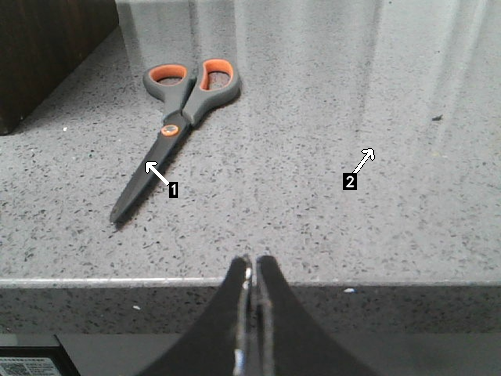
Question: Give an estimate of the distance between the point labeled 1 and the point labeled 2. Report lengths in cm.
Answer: ~13.6 centimetres

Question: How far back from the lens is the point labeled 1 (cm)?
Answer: ~22.1 centimetres

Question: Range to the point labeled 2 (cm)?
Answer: ~23.9 centimetres

